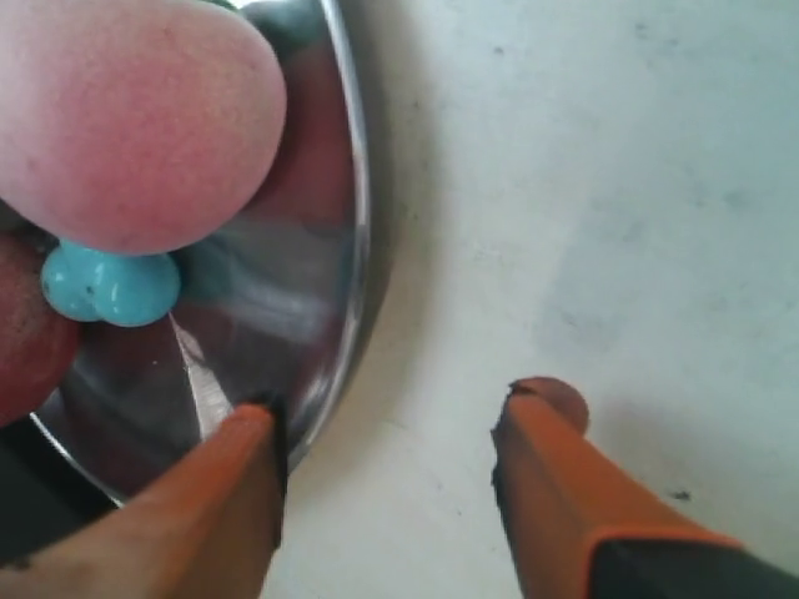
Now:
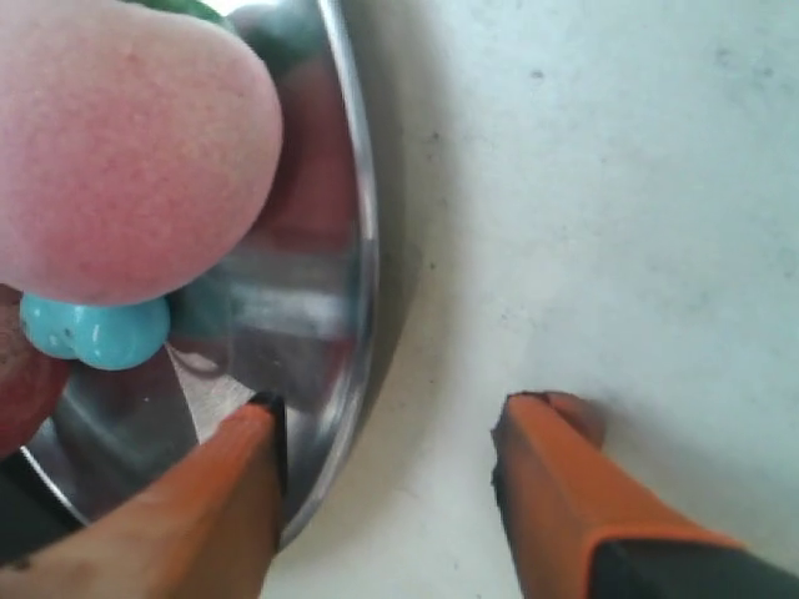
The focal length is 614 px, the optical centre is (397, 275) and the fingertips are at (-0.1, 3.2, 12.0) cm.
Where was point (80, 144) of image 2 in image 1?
[123, 99]
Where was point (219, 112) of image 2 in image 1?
[236, 80]
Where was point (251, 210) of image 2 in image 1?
[260, 169]
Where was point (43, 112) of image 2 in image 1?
[94, 73]
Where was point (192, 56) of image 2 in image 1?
[215, 32]
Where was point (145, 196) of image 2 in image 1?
[174, 147]
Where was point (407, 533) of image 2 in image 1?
[396, 461]
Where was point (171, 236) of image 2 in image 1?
[196, 184]
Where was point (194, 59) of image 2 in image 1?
[216, 34]
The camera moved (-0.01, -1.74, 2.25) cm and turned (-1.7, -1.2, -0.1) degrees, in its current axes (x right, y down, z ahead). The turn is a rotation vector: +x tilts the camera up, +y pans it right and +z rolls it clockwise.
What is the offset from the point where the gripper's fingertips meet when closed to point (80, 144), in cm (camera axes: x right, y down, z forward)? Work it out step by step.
In image 1: (123, 99)
Lens distortion: small
With the camera's turn undone = (123, 99) rotated by (1.7, 1.2, 0.1) degrees = (136, 80)
Parallax in y = 80 - 144 = -64 px
Pixels from centre = 80 - 275 = -195 px
Depth = (focal length * move down - pixels from centre * move ahead) / parallax = (614 * (-1.74) - (-195) * 2.25) / (-64) = (-1068.36 - (-438.75)) / (-64) = -629.61 / (-64) = 9.8 cm
Right of the camera = (x - centre x) * depth / focal length = (80 - 397) * 9.8 / 614 = -5.1 cm
Down from the camera = (y - centre y) * depth / focal length = (144 - 275) * 9.8 / 614 = -2.1 cm
Offset = (right, down, depth) - fingertips = (-5.1, -2.1, 9.8) - (-0.1, 3.2, 12.0) = (-5.0, -5.3, -2.2) cm
Between the fingers? no
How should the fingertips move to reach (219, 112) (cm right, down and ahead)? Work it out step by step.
In image 1: (236, 80)
Lens distortion: small
With the camera's turn undone = (236, 80) rotated by (1.7, 1.2, 0.1) degrees = (249, 61)
Parallax in y = 61 - 112 = -51 px
Pixels from centre = 61 - 275 = -214 px
Depth = (focal length * move down - pixels from centre * move ahead) / parallax = (614 * (-1.74) - (-214) * 2.25) / (-51) = (-1068.36 - (-481.5)) / (-51) = -586.86 / (-51) = 11.5 cm
Right of the camera = (x - centre x) * depth / focal length = (219 - 397) * 11.5 / 614 = -3.3 cm
Down from the camera = (y - centre y) * depth / focal length = (112 - 275) * 11.5 / 614 = -3.1 cm
Offset = (right, down, depth) - fingertips = (-3.3, -3.1, 11.5) - (-0.1, 3.2, 12.0) = (-3.2, -6.3, -0.5) cm
Between the fingers? no
